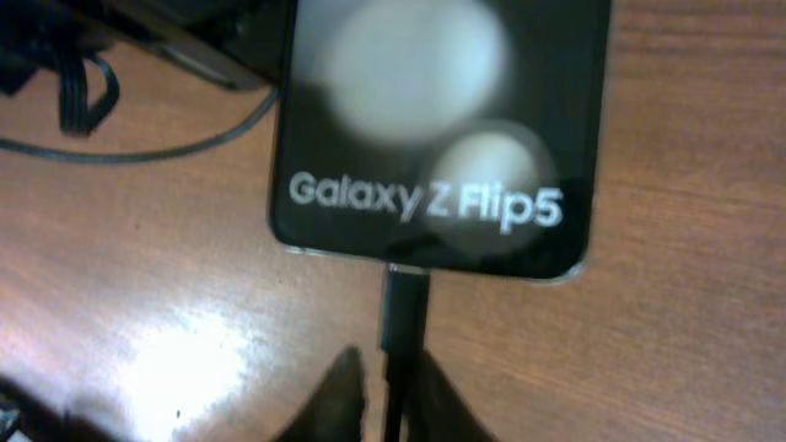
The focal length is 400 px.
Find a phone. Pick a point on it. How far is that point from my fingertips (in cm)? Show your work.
Where the fingertips would meet: at (388, 366), depth ~ 9.5 cm
Phone: at (437, 133), depth ~ 7.5 cm
Ahead = object depth - fingertip depth = 7.5 - 9.5 = -2.0 cm
Right of the fingertips ~ 0.9 cm
Down from the fingertips ~ -5.1 cm
Total distance = sqrt(ahead**2 + right**2 + down**2) = sqrt((-2.0)**2 + 0.9**2 + (-5.1)**2) = 5.6 cm
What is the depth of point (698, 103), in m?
0.19
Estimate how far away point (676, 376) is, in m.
0.17
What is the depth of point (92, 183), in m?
0.36
